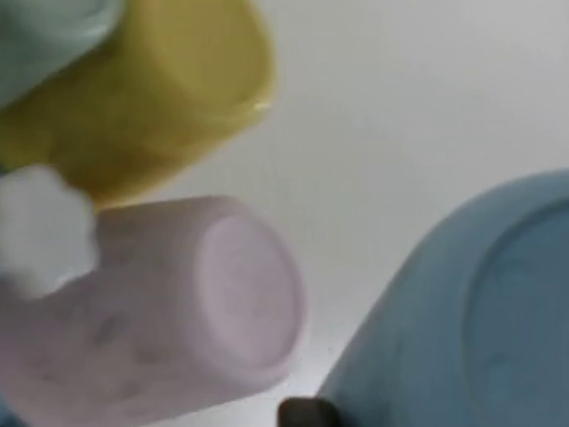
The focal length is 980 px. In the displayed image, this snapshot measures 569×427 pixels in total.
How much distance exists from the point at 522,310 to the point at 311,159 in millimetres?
482

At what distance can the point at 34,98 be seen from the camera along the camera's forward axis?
30.2cm

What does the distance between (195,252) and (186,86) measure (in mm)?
49

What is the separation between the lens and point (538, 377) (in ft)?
0.352

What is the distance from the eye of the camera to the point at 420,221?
67.0cm

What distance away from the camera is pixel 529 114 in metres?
0.848

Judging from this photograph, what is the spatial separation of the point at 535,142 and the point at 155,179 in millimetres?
580

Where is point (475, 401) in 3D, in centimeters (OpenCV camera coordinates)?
(2.0, 2.0, 10.5)

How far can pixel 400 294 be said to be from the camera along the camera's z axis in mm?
120

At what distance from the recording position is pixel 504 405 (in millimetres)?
105

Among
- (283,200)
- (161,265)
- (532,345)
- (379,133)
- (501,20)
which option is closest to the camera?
(532,345)

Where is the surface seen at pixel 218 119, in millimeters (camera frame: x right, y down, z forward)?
(-19, -28, 290)

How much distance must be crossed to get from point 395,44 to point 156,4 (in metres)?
0.443

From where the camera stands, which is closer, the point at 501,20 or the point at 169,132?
the point at 169,132

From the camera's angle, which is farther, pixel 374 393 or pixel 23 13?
pixel 23 13

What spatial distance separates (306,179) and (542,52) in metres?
0.405

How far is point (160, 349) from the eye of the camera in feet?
0.890

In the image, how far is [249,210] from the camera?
297 mm

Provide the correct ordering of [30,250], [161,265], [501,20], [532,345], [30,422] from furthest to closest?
[501,20], [30,422], [161,265], [30,250], [532,345]

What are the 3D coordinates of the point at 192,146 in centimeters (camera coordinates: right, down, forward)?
(-2.8, -2.1, 30.1)

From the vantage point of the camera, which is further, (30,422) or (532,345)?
(30,422)

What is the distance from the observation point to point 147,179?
1.053 ft

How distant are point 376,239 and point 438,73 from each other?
179 millimetres
